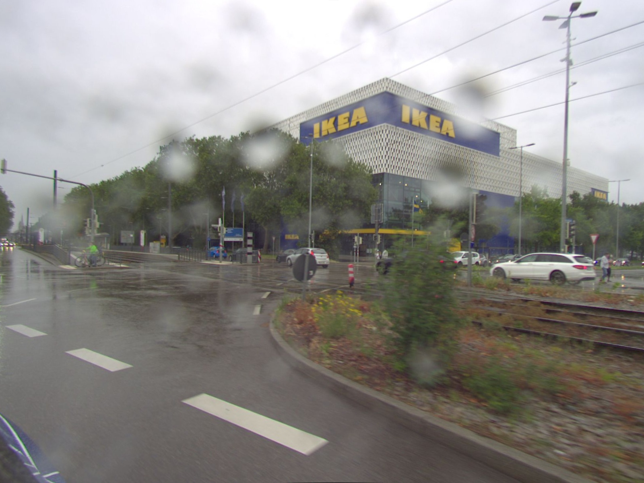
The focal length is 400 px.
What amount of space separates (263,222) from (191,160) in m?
18.8

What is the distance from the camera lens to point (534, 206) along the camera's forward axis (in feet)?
244

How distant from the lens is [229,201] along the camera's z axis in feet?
255

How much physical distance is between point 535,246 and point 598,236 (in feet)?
180

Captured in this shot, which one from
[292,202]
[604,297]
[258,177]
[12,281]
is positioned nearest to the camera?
[604,297]

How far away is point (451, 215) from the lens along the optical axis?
55965 mm

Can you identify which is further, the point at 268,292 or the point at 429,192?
the point at 268,292

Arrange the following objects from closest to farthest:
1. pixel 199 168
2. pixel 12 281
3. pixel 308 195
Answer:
1. pixel 12 281
2. pixel 308 195
3. pixel 199 168

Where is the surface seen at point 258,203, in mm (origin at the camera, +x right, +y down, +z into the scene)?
(-9573, -5556, 61076)

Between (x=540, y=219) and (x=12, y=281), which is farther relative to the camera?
(x=540, y=219)

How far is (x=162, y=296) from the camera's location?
12.4m

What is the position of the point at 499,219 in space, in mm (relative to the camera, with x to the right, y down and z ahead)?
(26238, -3157, 58443)

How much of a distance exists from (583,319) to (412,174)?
234 feet

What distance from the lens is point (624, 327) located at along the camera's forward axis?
768 cm

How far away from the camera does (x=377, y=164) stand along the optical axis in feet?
242

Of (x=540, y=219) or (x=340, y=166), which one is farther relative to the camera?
(x=540, y=219)

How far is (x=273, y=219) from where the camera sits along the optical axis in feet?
202

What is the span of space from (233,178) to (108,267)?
1647 inches

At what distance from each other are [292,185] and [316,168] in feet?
15.5

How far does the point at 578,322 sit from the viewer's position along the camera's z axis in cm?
836

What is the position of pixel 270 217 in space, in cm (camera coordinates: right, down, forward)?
(-775, -353, 6128)

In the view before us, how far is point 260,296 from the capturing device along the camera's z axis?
12.2 metres

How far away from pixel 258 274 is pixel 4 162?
58.5 ft
